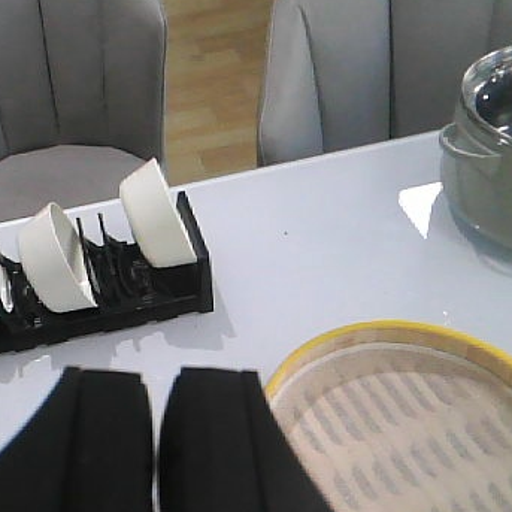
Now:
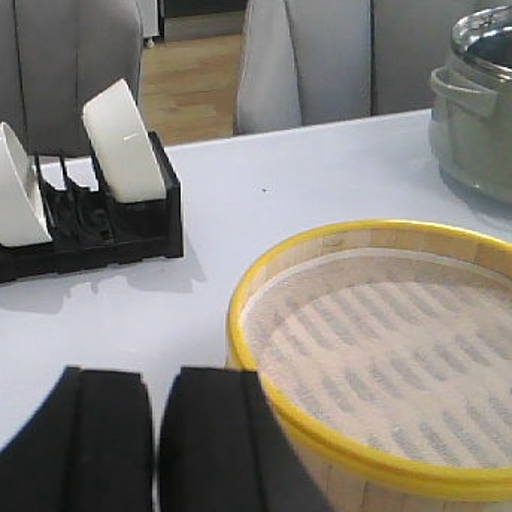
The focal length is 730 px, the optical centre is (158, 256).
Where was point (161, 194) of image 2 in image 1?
[192, 260]
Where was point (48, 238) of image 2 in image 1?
[93, 304]
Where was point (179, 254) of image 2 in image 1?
[210, 309]
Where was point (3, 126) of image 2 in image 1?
[49, 205]
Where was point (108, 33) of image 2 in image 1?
[132, 32]
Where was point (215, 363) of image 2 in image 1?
hidden
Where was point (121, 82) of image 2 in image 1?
[152, 162]
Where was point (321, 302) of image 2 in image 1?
[334, 394]
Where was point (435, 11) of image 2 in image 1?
[452, 19]
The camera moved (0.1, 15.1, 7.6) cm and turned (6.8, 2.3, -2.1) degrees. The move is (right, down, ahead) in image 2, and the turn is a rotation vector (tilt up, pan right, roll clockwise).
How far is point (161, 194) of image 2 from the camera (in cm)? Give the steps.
Same point in image 1: (192, 260)
Lens distortion: small
Without the rotation = (192, 260) rotated by (-6.8, -2.3, 2.1) degrees = (161, 348)
Shift in y = 348 - 194 = 154 px
Pixels from centre = 348 - 256 = 92 px
Depth = (focal length * move down - pixels from centre * move ahead) / shift = (730 * 15.1 - 92 * 7.6) / 154 = (11023 - 699.2) / 154 = 10323.8 / 154 = 67.0 cm
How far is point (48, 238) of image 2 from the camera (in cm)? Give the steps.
Same point in image 1: (93, 304)
Lens distortion: small
Without the rotation = (93, 304) rotated by (-6.8, -2.3, 2.1) degrees = (59, 389)
Shift in y = 389 - 238 = 151 px
Pixels from centre = 389 - 256 = 133 px
Depth = (focal length * move down - pixels from centre * move ahead) / shift = (730 * 15.1 - 133 * 7.6) / 151 = (11023 - 1010.8) / 151 = 10012.2 / 151 = 66.3 cm
